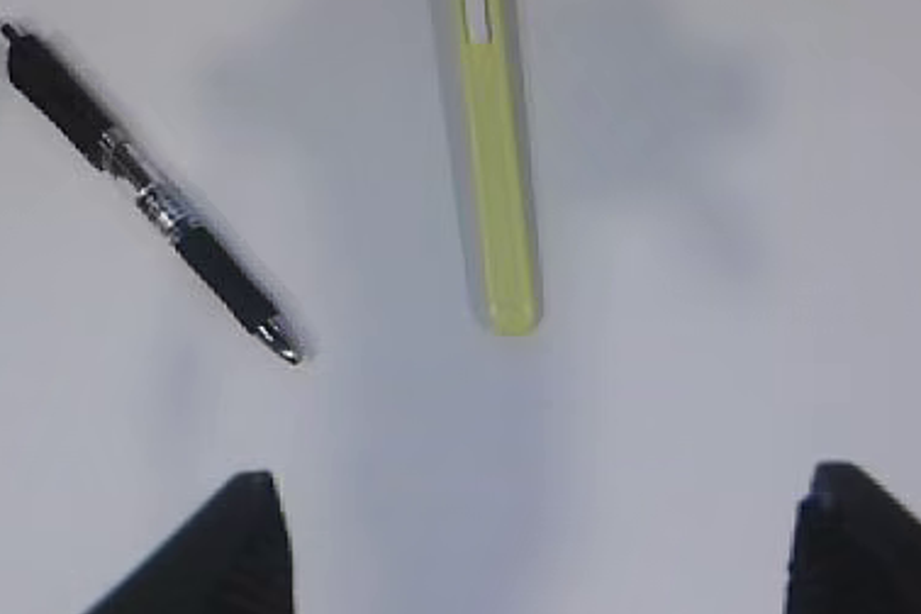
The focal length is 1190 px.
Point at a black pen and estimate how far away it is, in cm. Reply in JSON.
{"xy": [37, 71], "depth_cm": 39.0}
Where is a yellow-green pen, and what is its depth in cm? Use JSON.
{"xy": [486, 64], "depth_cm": 37.5}
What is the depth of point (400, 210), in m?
0.385
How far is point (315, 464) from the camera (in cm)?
38.3
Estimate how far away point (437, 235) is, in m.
0.384
